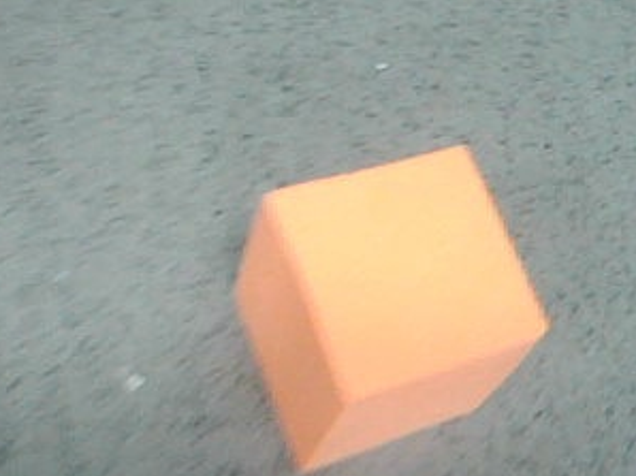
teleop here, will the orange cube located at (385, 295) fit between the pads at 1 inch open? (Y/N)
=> N.
